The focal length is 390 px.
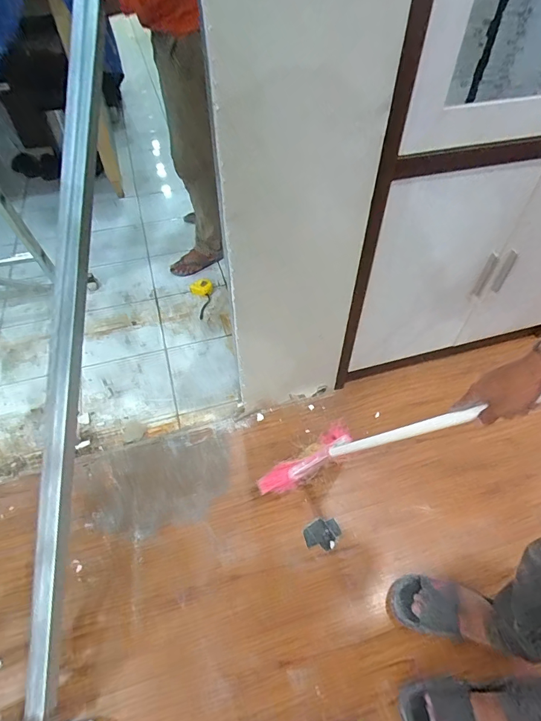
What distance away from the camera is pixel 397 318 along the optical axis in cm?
113.1

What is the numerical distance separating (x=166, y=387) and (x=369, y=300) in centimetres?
73.2

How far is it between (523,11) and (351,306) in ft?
2.242

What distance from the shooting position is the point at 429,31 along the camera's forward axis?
61.7cm

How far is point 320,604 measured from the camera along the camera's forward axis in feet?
3.043

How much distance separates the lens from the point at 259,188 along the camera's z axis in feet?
2.263

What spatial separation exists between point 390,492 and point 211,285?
105.0cm

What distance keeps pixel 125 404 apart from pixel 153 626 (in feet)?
2.117

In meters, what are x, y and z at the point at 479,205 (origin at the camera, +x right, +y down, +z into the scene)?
(0.485, -0.361, 0.911)

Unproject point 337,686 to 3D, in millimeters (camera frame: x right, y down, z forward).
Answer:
(141, 692, 831)

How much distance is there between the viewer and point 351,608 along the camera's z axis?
0.926 m

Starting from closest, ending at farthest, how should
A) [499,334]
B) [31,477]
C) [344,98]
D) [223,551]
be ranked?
[344,98] → [223,551] → [31,477] → [499,334]

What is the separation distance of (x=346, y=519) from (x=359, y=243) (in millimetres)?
709

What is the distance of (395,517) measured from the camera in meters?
1.054

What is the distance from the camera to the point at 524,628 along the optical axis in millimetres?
703

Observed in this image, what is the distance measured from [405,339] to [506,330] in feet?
1.419

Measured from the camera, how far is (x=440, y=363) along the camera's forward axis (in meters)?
1.388

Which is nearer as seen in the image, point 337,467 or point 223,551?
point 223,551

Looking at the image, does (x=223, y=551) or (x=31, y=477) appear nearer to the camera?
(x=223, y=551)

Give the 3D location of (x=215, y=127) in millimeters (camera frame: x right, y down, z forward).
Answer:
(-85, -361, 607)

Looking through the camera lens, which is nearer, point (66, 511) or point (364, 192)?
point (364, 192)

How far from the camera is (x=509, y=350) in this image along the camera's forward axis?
4.572ft

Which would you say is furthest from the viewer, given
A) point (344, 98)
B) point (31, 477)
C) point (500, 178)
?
point (31, 477)
